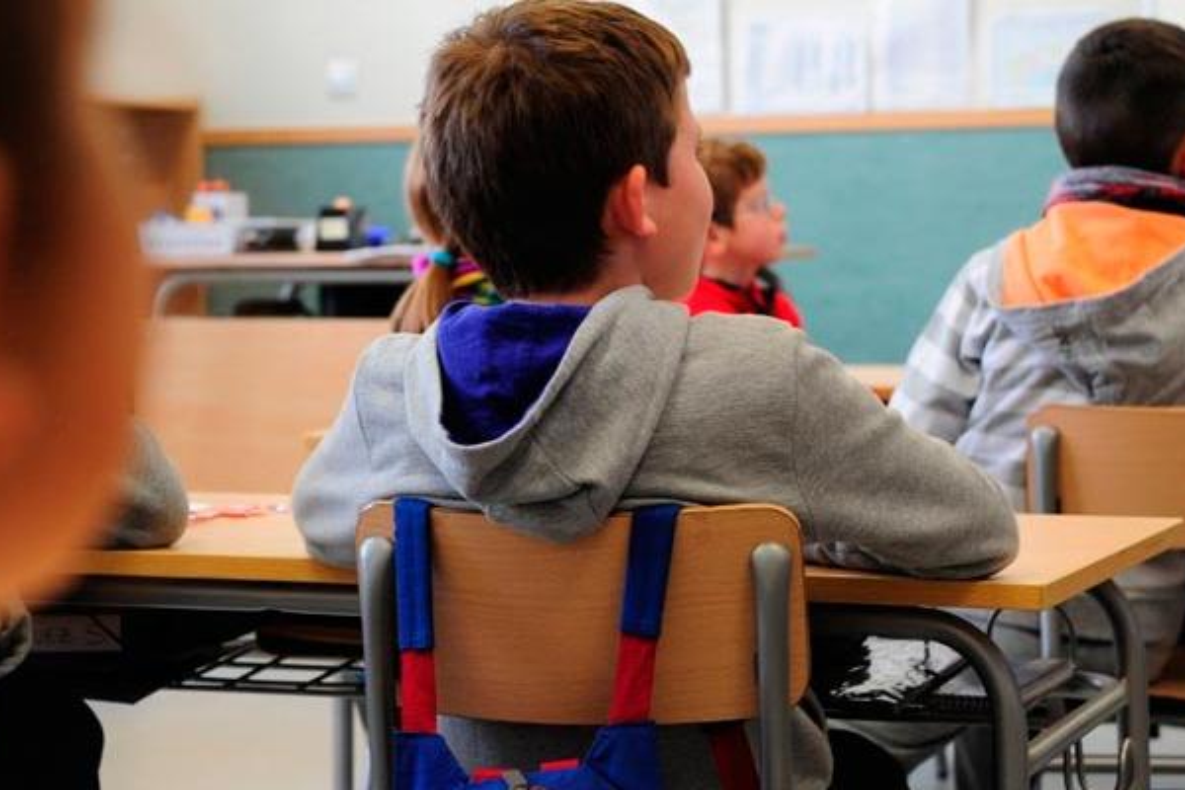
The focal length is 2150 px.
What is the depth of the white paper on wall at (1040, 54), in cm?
650.4
